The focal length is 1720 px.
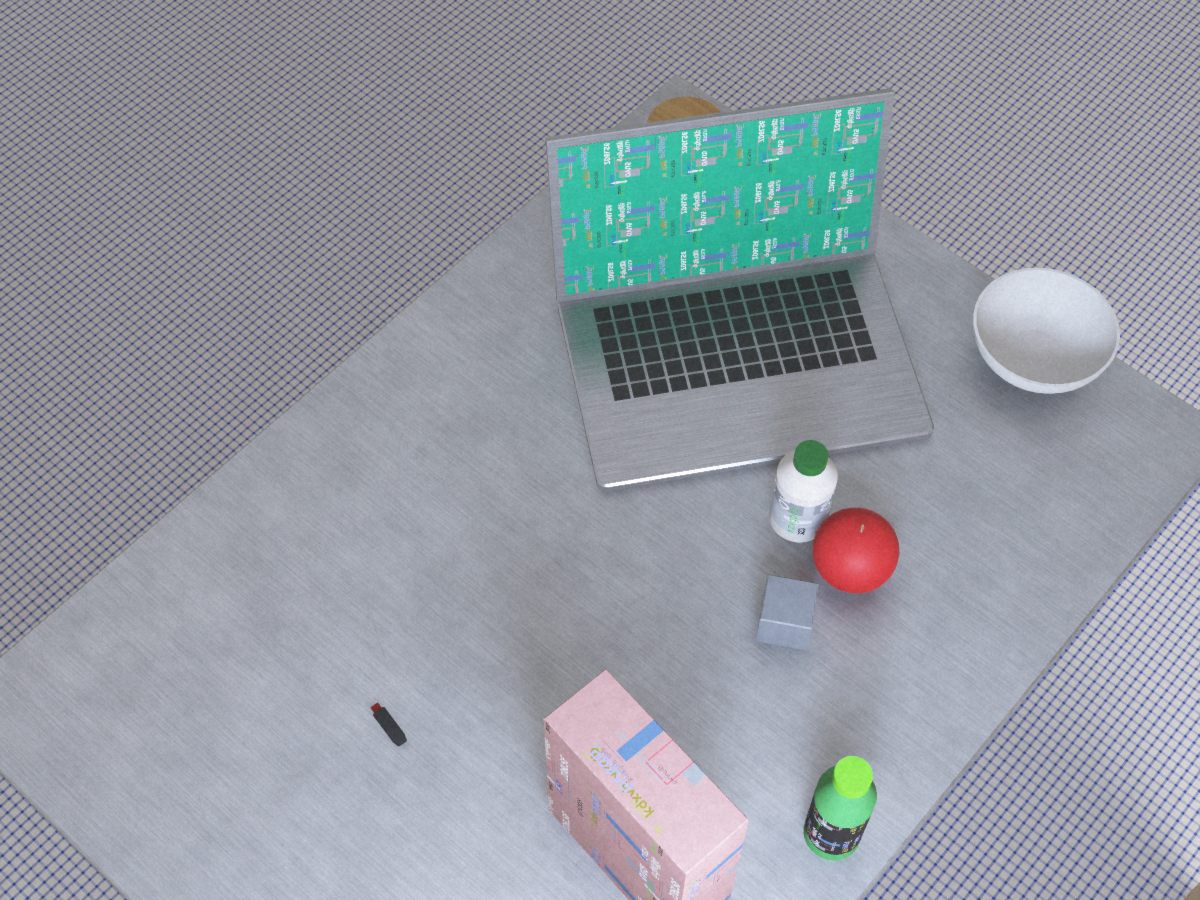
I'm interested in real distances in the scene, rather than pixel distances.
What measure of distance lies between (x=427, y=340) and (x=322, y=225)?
1326 millimetres

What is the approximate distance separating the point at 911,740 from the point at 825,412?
335mm

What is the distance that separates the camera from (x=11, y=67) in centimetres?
316.0

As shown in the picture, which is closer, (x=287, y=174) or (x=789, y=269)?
(x=789, y=269)

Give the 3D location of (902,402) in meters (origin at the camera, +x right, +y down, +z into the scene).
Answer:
(0.293, -0.046, 1.665)

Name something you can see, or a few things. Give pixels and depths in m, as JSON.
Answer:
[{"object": "bowl", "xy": [1045, 330], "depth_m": 1.720}]

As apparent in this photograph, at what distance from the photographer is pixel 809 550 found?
1594 mm

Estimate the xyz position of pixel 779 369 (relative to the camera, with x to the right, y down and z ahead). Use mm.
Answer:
(176, -79, 1683)

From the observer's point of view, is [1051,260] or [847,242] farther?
[1051,260]

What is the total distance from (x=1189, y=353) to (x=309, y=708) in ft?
6.093

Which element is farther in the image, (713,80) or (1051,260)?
(713,80)

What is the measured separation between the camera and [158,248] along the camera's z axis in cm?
294.6

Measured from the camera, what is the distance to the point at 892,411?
166.0 cm

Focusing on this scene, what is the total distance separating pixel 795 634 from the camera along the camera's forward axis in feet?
4.979

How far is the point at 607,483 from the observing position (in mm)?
1616

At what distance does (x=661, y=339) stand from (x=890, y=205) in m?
1.415

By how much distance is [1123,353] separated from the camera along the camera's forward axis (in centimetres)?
284.5

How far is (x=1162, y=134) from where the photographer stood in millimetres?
3093
